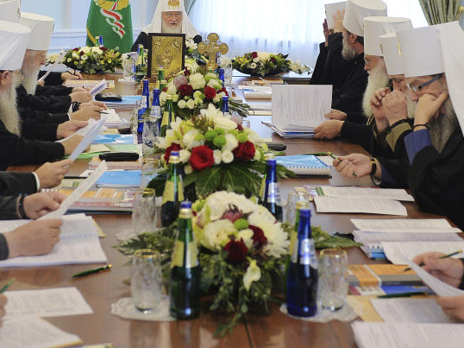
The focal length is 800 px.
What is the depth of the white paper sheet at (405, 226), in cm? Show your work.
Edge pixels: (353, 225), (452, 225)
Real size ≈ 33.0 cm
Size in pixels = 452 - 353 = 99 px
Distance = focal length * real size / size in pixels = 800 * 33.0 / 99 = 266.7 cm
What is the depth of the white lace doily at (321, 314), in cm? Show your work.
Edge pixels: (281, 312), (356, 312)
Real size ≈ 17.7 cm
Size in pixels = 356 - 281 = 75 px
Distance = focal length * real size / size in pixels = 800 * 17.7 / 75 = 188.8 cm
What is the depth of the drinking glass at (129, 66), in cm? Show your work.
Edge pixels: (130, 52), (127, 81)
Real size ≈ 24.5 cm
Size in pixels = sqrt((130 - 127)^2 + (81 - 52)^2) = 29 px
Distance = focal length * real size / size in pixels = 800 * 24.5 / 29 = 675.9 cm
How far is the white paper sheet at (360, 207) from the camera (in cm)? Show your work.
Edge pixels: (314, 204), (405, 207)
Real size ≈ 33.5 cm
Size in pixels = sqrt((405 - 314)^2 + (207 - 204)^2) = 91 px
Distance = focal length * real size / size in pixels = 800 * 33.5 / 91 = 294.5 cm
